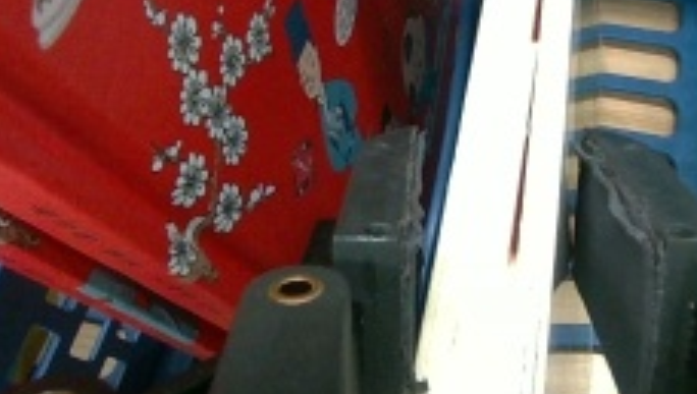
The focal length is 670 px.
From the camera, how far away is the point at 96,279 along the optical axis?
0.375 feet

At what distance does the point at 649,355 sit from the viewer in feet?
0.234

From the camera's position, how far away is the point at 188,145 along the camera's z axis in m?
0.087

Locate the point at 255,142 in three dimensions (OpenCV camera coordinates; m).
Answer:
(-0.014, -0.009, 0.104)

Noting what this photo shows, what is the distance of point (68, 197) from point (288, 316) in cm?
2.5

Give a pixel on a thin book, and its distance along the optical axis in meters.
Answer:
(530, 4), 0.101 meters

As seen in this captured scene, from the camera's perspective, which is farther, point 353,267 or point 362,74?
point 362,74

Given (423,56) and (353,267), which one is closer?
(353,267)

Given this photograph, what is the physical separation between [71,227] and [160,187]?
0.42 inches

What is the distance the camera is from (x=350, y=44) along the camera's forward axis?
137 mm

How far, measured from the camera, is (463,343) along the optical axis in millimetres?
73

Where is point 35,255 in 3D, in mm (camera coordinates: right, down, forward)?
(-44, 8, 103)

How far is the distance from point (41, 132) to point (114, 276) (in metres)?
0.056

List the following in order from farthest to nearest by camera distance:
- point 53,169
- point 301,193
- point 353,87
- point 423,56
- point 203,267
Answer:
point 423,56
point 353,87
point 301,193
point 203,267
point 53,169

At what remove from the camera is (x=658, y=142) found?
222 millimetres

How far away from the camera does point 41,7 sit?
6.4 centimetres

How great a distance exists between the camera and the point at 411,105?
0.185 metres

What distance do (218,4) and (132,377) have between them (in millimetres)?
142
